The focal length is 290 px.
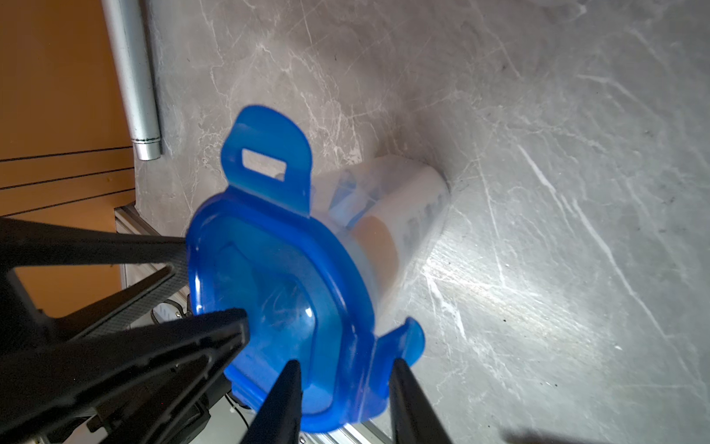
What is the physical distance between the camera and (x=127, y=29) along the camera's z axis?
11.42 inches

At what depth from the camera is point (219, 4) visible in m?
0.254

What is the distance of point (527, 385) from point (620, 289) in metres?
0.089

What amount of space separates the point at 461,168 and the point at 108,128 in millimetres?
511

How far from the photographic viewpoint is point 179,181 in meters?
0.361

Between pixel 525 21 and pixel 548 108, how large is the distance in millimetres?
45

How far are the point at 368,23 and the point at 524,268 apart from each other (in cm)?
18.4

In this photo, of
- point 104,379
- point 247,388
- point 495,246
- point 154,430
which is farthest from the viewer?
point 495,246

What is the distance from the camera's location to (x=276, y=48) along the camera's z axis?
23.8 centimetres

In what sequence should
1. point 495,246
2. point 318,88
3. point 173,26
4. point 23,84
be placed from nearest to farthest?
point 495,246
point 318,88
point 173,26
point 23,84

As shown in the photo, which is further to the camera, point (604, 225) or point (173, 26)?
point (173, 26)

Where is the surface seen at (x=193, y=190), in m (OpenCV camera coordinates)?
(-0.199, -0.036, 0.353)

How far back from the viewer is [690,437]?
180mm

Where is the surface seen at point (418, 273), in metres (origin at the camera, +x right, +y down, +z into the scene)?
(0.049, 0.037, 0.233)

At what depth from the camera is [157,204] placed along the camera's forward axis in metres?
0.406

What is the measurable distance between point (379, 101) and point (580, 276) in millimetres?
163

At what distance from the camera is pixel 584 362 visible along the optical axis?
0.194 meters

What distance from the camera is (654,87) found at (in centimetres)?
14.3

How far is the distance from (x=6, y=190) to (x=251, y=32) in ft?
1.332

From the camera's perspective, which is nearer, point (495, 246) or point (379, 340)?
point (379, 340)

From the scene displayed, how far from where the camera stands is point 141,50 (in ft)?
1.003

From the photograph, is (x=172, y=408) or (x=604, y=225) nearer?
(x=172, y=408)

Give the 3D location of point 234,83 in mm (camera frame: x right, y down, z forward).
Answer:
(-115, -123, 272)
